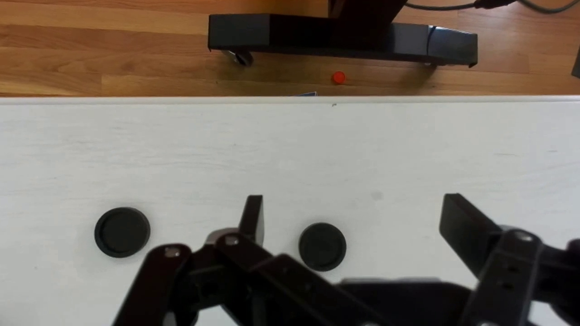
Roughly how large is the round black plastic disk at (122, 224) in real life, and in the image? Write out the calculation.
Actual size ≈ 3.1 cm
Opposite edges: (122, 207), (122, 257)
Apparent size = 257 − 207 = 50 px
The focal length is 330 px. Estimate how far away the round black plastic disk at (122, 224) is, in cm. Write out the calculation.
Depth = focal length × actual size ÷ apparent size = 330 × 3.1 ÷ 50 = 20.5 cm
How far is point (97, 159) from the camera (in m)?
0.214
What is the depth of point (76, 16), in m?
0.852
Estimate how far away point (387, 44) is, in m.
0.754
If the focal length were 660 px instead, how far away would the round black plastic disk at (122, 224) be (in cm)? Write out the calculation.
Depth = focal length × actual size ÷ apparent size = 660 × 3.1 ÷ 50 = 40.9 cm
